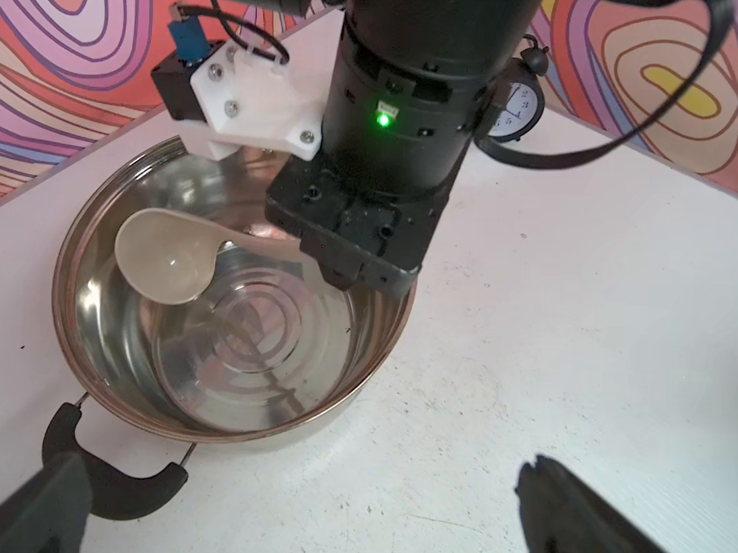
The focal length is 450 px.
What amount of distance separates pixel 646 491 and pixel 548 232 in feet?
0.77

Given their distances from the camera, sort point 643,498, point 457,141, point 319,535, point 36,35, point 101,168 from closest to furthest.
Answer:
point 457,141 → point 319,535 → point 643,498 → point 36,35 → point 101,168

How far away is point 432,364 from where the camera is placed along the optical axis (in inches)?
16.71

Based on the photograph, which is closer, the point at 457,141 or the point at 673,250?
the point at 457,141

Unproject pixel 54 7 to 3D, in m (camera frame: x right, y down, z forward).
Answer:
(-0.346, -0.277, 0.428)

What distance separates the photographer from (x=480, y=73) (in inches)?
5.45

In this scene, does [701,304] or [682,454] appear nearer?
[682,454]

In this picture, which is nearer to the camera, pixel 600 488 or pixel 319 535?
pixel 319 535

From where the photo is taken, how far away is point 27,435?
0.35 metres

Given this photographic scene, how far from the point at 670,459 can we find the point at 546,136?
1.188 ft

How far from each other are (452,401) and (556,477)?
324mm

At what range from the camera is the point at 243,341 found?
41.1 cm

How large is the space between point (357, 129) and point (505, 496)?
0.31 meters

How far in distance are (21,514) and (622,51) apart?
0.72m

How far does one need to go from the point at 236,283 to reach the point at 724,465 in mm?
424

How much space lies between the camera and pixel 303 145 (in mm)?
180

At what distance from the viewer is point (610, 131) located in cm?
68.3

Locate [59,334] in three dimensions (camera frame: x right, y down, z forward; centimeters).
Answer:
(-19.4, 3.4, 26.3)

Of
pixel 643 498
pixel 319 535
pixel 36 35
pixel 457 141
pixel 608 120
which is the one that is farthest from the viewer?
pixel 608 120

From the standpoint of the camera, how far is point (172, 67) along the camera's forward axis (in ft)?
0.64

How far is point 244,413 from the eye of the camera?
1.239 ft

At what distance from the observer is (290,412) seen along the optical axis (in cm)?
38.2

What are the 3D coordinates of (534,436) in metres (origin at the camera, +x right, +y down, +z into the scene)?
(0.129, 0.118, 0.403)
